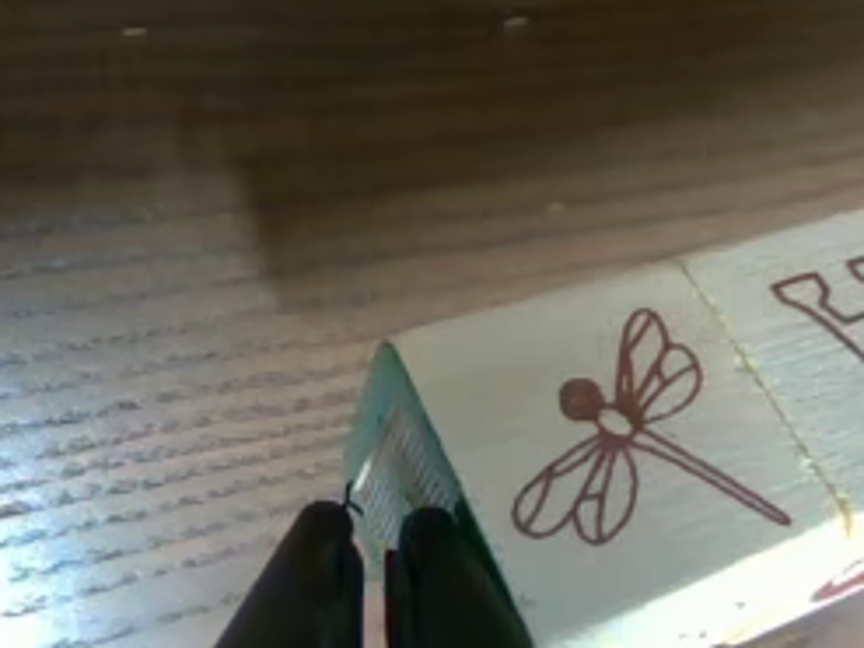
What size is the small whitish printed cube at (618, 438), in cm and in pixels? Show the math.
Real size ≈ 3.3 cm
Endpoints: (548, 294), (718, 644)
Size in pixels = sqrt((718 - 548)^2 + (644 - 294)^2) = 389 px
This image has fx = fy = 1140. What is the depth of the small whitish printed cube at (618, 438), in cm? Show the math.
Distance = focal length * real size / size in pixels = 1140 * 3.3 / 389 = 9.7 cm
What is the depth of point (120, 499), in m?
0.133
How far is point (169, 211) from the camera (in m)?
0.130
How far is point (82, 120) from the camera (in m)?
0.123
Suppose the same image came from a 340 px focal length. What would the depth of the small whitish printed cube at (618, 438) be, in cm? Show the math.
Distance = focal length * real size / size in pixels = 340 * 3.3 / 389 = 2.9 cm
